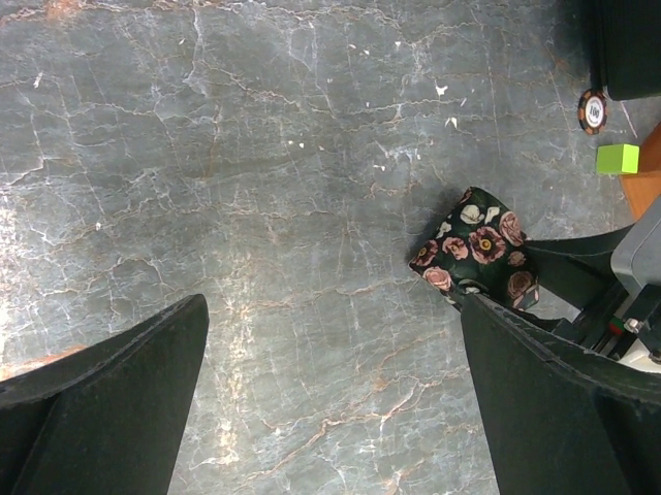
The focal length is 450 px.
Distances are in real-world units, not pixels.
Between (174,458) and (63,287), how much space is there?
0.467ft

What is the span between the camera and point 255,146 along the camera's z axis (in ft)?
0.855

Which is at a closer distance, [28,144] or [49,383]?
[49,383]

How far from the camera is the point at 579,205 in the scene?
0.403 m

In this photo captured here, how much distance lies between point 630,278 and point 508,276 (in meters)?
0.123

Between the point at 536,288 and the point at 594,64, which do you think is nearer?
the point at 536,288

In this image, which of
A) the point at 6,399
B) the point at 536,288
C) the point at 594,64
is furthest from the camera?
the point at 594,64

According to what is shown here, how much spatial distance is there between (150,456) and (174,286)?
5.99 inches

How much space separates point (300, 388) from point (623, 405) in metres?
0.242

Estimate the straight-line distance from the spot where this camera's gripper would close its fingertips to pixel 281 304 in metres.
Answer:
0.132

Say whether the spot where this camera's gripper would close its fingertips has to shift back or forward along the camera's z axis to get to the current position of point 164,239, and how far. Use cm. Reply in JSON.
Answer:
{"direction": "forward", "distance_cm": 9.3}

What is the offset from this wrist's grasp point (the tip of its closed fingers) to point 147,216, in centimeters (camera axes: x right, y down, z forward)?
(-9.8, -3.6, 8.8)

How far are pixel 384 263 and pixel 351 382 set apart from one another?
8.5cm

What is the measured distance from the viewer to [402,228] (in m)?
0.314

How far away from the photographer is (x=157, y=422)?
108 mm

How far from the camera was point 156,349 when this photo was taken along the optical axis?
108 millimetres

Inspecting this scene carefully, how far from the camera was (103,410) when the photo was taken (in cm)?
8.4

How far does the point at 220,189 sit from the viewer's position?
0.254 m

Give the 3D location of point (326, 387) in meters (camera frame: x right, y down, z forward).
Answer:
(-0.002, 0.093, 0.297)

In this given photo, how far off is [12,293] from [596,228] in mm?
455

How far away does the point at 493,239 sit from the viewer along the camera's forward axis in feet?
0.930

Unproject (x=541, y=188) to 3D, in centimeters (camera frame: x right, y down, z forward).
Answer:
(18.1, -5.1, 37.7)

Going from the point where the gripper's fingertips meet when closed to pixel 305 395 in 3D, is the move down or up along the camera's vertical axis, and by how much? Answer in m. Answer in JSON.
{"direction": "down", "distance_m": 0.077}

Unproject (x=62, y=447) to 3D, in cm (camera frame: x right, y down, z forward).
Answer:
(-4.3, 3.2, 7.2)

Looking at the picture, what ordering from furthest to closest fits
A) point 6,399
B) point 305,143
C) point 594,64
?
point 594,64 > point 305,143 > point 6,399

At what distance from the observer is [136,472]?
3.84 inches
